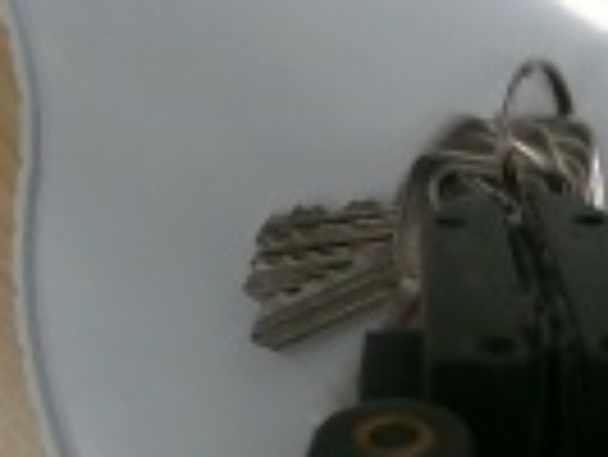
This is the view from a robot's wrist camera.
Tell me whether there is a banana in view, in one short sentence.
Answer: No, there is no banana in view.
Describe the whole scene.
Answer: A bunch of metal keys with a ring lies on a pale, smooth surface. Black mechanical parts, likely the gripper, cover the lower right, including a round piece with a brownish ring. A strip of tan shows along the left edge.
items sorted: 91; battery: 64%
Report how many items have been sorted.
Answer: 91 items
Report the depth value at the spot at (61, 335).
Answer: About 16.4 cm.
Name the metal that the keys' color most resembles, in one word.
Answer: Silver
